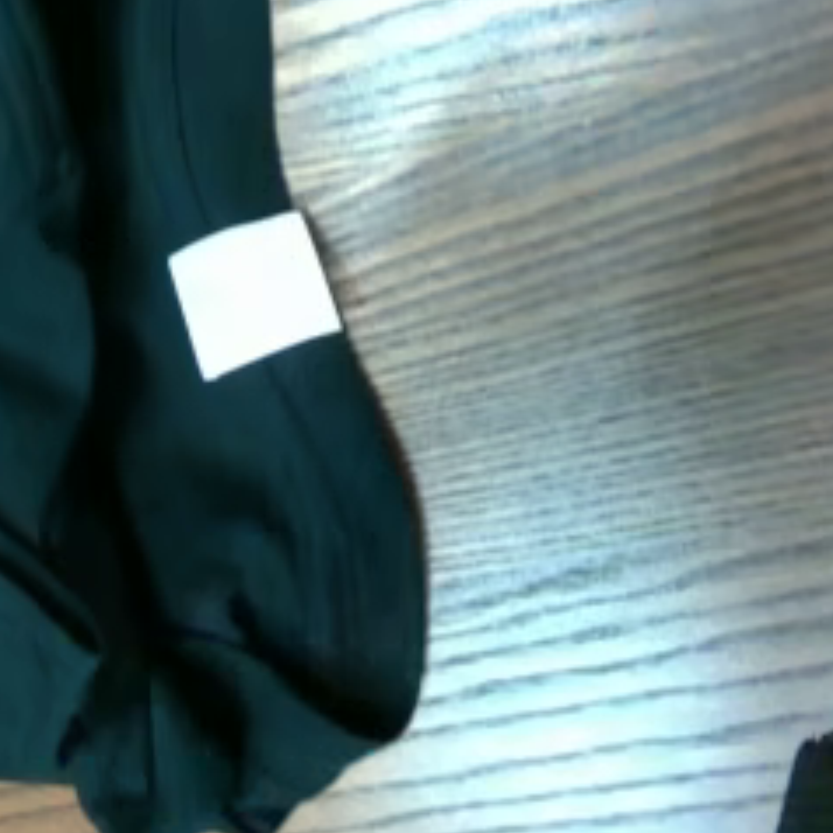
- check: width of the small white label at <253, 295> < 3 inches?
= yes
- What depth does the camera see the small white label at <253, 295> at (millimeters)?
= 232
